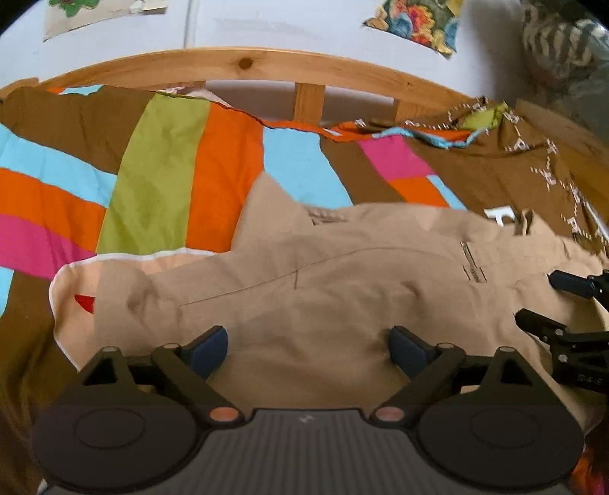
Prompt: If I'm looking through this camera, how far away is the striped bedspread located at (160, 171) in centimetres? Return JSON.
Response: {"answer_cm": 23.9}

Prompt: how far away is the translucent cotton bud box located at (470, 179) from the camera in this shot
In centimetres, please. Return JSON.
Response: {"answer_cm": null}

